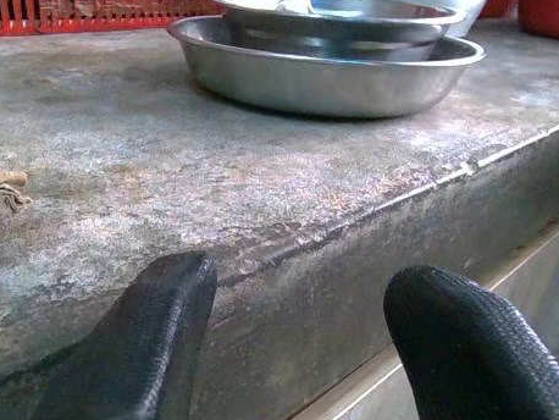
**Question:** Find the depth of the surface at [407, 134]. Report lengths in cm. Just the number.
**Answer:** 23

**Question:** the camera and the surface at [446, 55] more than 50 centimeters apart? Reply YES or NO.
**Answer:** NO

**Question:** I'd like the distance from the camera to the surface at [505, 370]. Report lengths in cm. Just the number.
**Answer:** 6

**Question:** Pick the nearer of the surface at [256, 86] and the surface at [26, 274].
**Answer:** surface at [26, 274]

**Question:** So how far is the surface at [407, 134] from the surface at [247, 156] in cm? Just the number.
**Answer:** 8

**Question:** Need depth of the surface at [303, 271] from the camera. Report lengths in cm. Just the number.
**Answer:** 14

